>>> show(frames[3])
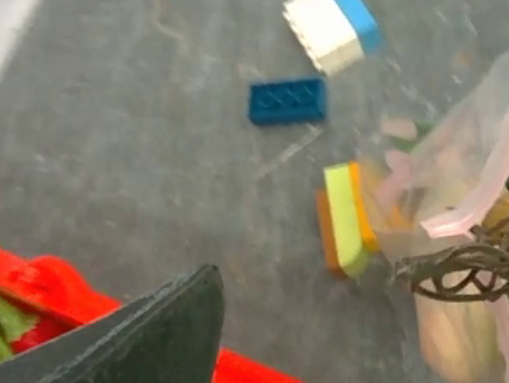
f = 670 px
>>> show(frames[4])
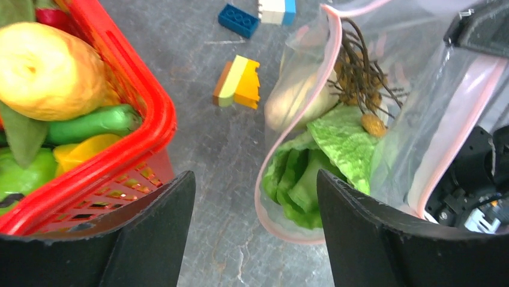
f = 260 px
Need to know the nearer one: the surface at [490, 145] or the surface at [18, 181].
Of the surface at [490, 145] and the surface at [18, 181], the camera is closer to the surface at [18, 181].
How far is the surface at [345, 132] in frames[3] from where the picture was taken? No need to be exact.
From the lens, the surface at [345, 132] in frames[3] is about 22 inches away.
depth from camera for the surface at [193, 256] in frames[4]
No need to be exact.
The surface at [193, 256] in frames[4] sits 13 inches from the camera.
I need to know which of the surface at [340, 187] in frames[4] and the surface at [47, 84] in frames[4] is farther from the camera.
Of the surface at [340, 187] in frames[4] and the surface at [47, 84] in frames[4], the one sitting further away is the surface at [47, 84] in frames[4].
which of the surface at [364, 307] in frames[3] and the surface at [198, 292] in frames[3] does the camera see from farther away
Between the surface at [198, 292] in frames[3] and the surface at [364, 307] in frames[3], the one that lies farther from the camera is the surface at [364, 307] in frames[3].
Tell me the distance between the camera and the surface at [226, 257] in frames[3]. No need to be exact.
Measured from the camera, the surface at [226, 257] in frames[3] is 22 inches away.
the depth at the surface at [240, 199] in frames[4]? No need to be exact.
By my estimate, the surface at [240, 199] in frames[4] is 15 inches from the camera.
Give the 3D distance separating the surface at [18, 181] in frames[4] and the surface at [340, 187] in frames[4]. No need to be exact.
The vector from the surface at [18, 181] in frames[4] to the surface at [340, 187] in frames[4] has a length of 9 inches.
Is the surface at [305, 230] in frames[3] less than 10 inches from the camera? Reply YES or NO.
NO
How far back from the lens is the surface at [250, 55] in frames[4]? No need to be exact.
The depth of the surface at [250, 55] in frames[4] is 18 inches.
